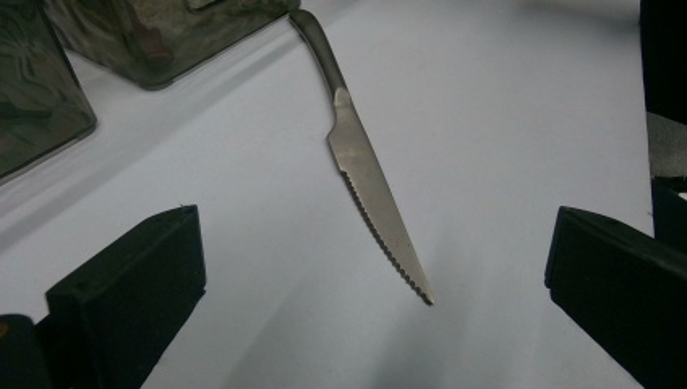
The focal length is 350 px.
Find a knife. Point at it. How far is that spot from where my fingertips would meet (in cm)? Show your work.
Where the fingertips would meet: pixel (373, 218), depth ≈ 11.4 cm
Knife: pixel (368, 174), depth ≈ 17.2 cm
Ahead = object depth - fingertip depth = 17.2 - 11.4 = 5.8 cm
Right of the fingertips ≈ 0.3 cm
Down from the fingertips ≈ -1.7 cm
Total distance = √(ahead² + right² + down²) = √(5.8² + 0.3² + (-1.7)²) = 6.1 cm
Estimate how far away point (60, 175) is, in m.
0.154
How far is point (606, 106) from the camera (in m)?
0.243
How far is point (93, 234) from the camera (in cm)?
13.8
